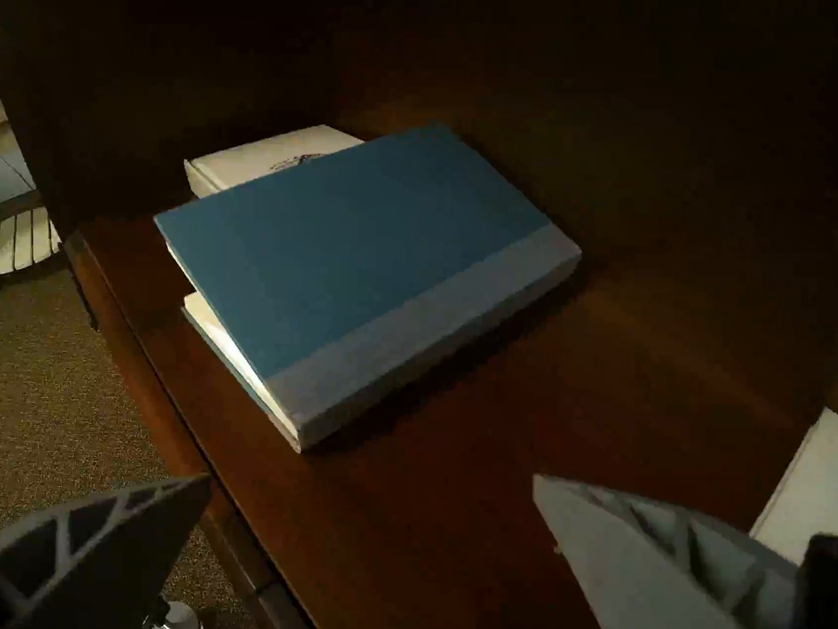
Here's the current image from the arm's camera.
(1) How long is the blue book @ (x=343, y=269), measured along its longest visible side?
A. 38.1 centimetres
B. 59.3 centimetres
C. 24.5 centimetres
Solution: C
